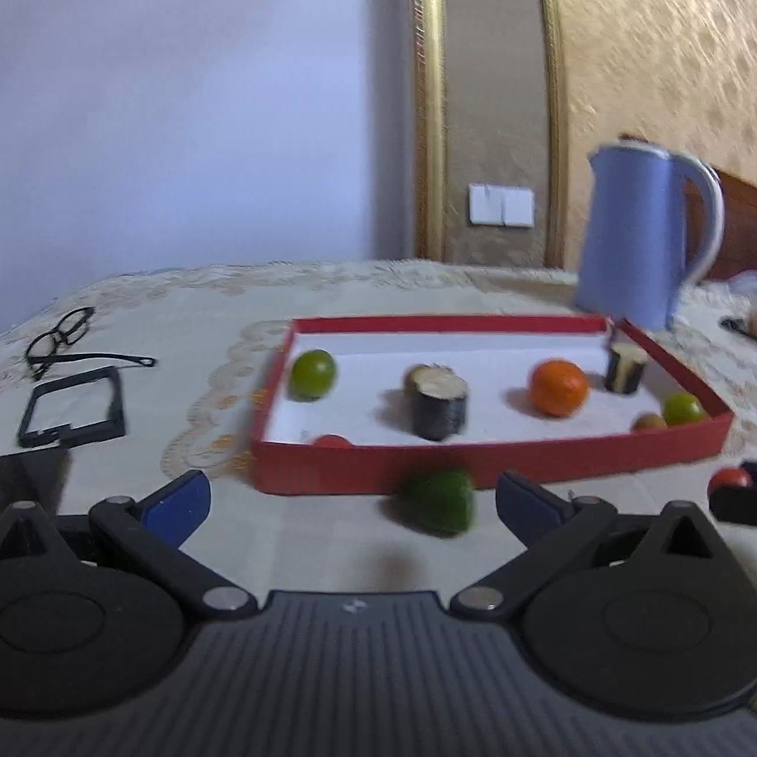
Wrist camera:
is the dark green fruit at (312, 377) thinner than 2 centimeters across
Answer yes or no. no
From the camera, how far is the dark green fruit at (312, 377) in centimetres? approx. 30.3 centimeters
The orange is how far from the camera in centimetres? approx. 27.3 centimeters
